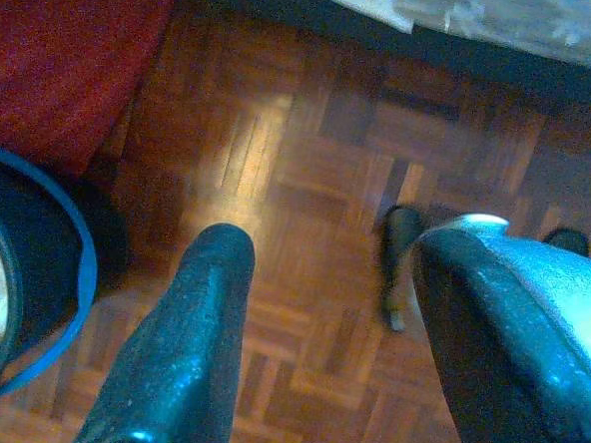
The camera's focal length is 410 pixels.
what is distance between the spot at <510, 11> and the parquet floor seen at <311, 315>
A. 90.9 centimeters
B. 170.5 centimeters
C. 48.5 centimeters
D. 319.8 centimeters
C.
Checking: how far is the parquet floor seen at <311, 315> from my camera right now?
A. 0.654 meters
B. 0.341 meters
A.
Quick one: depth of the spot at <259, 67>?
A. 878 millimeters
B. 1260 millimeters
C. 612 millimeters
C.
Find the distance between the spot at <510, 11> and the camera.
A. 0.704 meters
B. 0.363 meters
B.
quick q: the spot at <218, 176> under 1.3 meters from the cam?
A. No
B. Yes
B.
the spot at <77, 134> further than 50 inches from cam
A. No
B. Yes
A.
